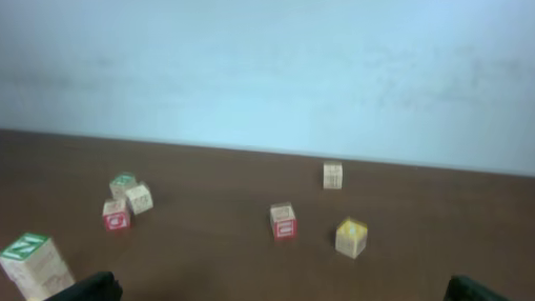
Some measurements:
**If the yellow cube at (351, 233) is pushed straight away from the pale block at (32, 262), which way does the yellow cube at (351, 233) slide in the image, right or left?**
Right

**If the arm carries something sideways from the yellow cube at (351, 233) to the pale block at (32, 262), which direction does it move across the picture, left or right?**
Left

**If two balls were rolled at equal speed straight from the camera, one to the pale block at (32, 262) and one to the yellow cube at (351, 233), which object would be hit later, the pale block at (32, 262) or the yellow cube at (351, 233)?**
The yellow cube

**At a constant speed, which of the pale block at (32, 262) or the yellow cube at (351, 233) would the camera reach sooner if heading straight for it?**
The pale block

